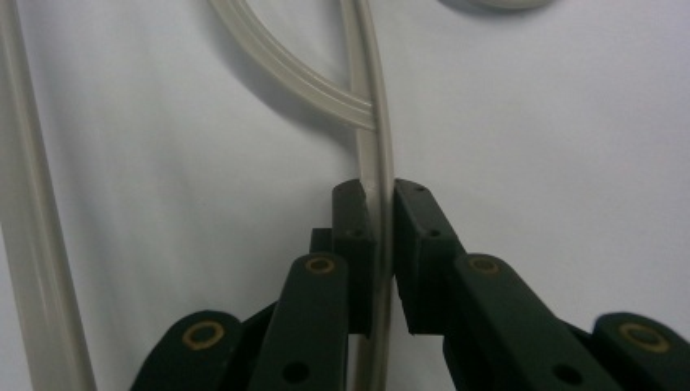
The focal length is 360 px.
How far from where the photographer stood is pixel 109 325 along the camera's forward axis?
9.2 cm

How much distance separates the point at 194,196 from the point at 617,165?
149mm

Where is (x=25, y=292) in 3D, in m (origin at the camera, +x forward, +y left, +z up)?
(0.087, 0.079, -0.024)

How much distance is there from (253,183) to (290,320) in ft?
0.187

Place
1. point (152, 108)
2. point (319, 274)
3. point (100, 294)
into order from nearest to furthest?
point (319, 274) → point (100, 294) → point (152, 108)

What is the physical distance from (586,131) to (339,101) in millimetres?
94

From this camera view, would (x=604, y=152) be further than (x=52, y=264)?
Yes

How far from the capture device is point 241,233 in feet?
0.389

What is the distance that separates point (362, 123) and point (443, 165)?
4.1cm

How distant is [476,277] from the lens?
6.8 cm

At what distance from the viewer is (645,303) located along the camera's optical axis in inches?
4.98

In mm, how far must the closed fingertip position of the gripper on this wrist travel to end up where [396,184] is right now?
19

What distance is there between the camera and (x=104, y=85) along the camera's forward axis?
0.388 feet

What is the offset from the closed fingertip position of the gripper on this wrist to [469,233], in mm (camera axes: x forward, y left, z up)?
(5, -33, -6)

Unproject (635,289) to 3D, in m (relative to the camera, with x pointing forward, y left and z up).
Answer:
(0.126, -0.104, -0.034)

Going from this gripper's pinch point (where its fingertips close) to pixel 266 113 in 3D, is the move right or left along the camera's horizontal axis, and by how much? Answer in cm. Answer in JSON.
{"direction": "left", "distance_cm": 3.1}

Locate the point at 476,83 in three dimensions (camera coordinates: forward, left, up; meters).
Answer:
(0.125, -0.047, 0.039)

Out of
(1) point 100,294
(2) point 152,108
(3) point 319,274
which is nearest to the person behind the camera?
(3) point 319,274

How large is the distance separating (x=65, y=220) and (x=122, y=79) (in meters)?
0.054

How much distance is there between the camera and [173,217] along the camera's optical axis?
118 mm

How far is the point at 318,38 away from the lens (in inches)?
4.13

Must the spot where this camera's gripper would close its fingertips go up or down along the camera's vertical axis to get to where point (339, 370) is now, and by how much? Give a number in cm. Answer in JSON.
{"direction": "down", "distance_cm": 1.8}

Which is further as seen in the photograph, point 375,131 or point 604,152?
point 604,152

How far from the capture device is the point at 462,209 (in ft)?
0.400

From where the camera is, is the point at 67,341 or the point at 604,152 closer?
the point at 67,341

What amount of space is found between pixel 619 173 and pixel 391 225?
92 mm

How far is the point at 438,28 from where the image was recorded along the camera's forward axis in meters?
0.126
